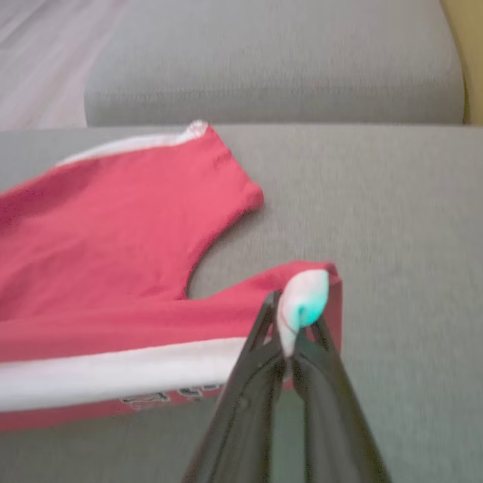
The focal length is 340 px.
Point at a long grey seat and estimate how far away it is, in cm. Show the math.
Location: (222, 60)
Opposite edges: (96, 63), (459, 60)
Size in the image = √((459 - 96)² + (63 - 60)²) = 363 px
Real size ≈ 51.9 cm
Distance = focal length × real size / size in the image = 340 × 51.9 / 363 = 48.6 cm
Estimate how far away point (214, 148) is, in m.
0.308
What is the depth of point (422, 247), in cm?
25.0
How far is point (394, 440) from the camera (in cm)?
18.7
